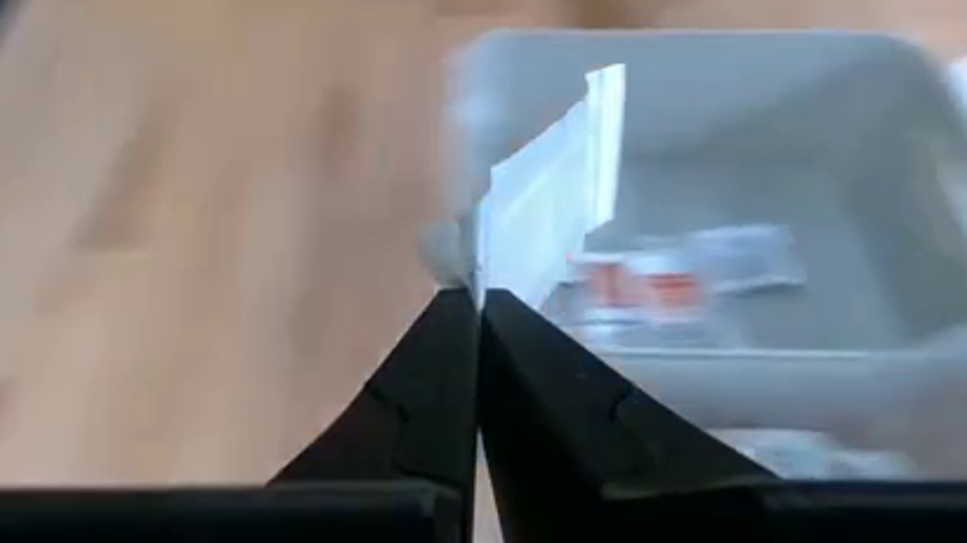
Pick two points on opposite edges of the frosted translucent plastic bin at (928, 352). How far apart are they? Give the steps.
Real size ≈ 15.7 cm
Opposite edges: (799, 34), (799, 428)
Size in the image = 428 - 34 = 394 px
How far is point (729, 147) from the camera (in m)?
0.359
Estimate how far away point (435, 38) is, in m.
0.446
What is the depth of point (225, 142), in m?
0.399
